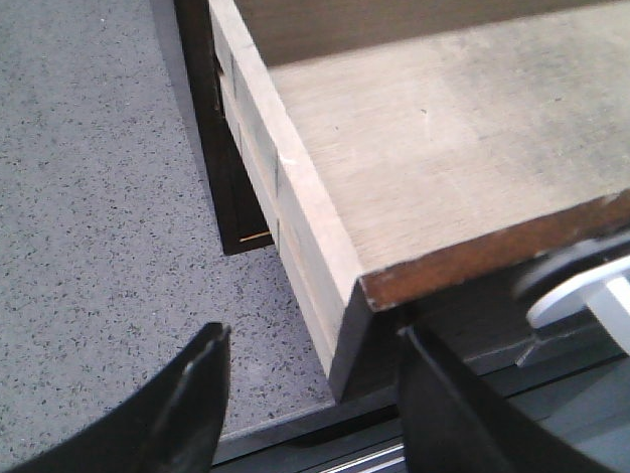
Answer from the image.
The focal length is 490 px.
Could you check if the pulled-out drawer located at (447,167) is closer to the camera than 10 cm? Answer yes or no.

No

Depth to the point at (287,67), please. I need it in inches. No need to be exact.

10 in

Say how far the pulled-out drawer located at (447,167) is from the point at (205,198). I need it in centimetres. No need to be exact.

20 cm

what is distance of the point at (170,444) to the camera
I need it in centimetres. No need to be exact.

7 cm

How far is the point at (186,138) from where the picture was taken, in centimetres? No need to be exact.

40 cm

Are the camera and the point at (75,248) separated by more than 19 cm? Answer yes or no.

Yes

